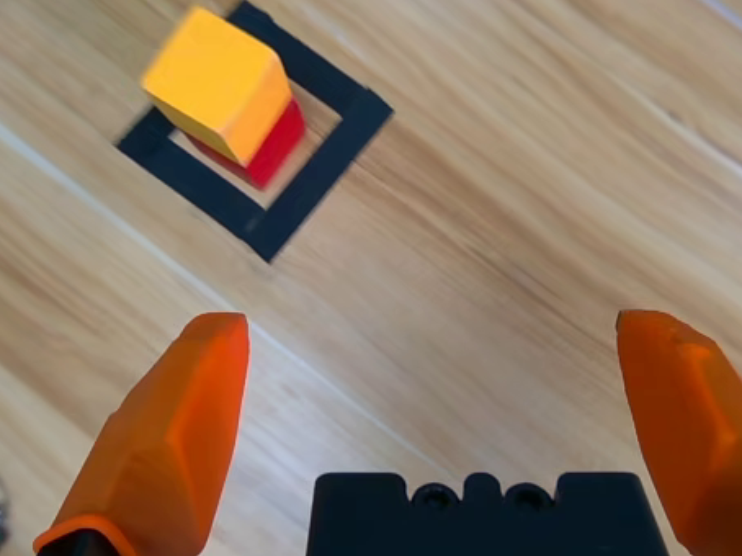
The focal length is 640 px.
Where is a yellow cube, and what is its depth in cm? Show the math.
Location: (218, 80)
Opposite edges: (164, 47), (275, 122)
Size in pixels = sqrt((275 - 164)^2 + (122 - 47)^2) = 134 px
Real size ≈ 5.2 cm
Depth = focal length * real size / size in pixels = 640 * 5.2 / 134 = 24.8 cm
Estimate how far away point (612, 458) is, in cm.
31.5
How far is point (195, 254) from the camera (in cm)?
32.1
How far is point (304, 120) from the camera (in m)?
0.331
